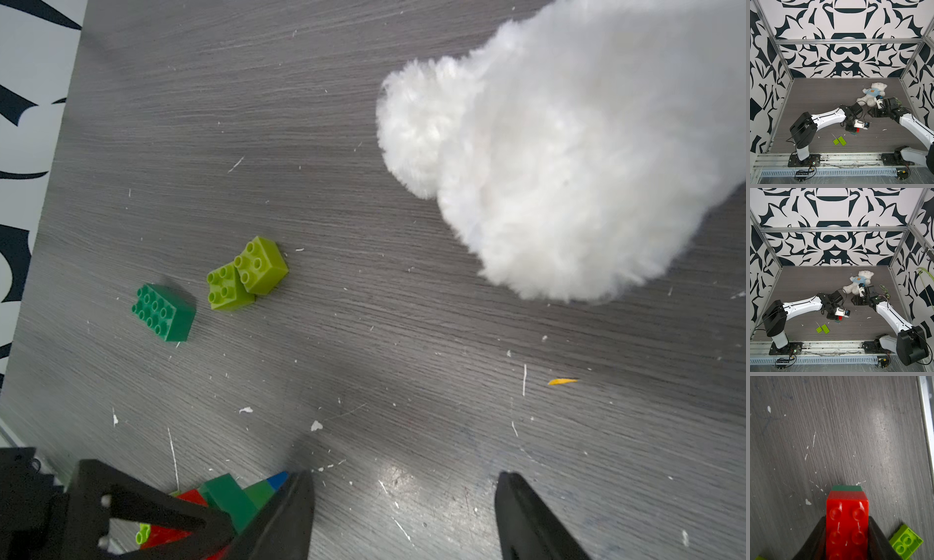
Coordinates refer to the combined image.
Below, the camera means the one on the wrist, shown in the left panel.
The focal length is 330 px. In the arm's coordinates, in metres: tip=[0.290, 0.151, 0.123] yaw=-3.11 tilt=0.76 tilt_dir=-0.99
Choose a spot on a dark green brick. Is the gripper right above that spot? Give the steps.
Dark green brick: pixel (163, 311)
Going straight down, the gripper lands at: (498, 422)
Offset right in the image ≈ -0.305 m
Offset up in the image ≈ 0.074 m
Image right, in the arm's axes = (cos(yaw), sin(yaw)) = (cos(-3.11), sin(-3.11)) = (-1.000, -0.032)
Image up, in the arm's axes = (-sin(yaw), cos(yaw)) = (0.032, -1.000)
Move = offset right * image right + offset up * image up = -0.305 * (-1.000, -0.032) + 0.074 * (0.032, -1.000) = (0.307, -0.064) m
Target = tip + move = (0.290, 0.151) + (0.307, -0.064) = (0.597, 0.087) m
Length of the move = sqrt(0.307^2 + (-0.064)^2) = 0.314 m
Lined up (within 0.02 m)? 0.314 >= 0.02, so no
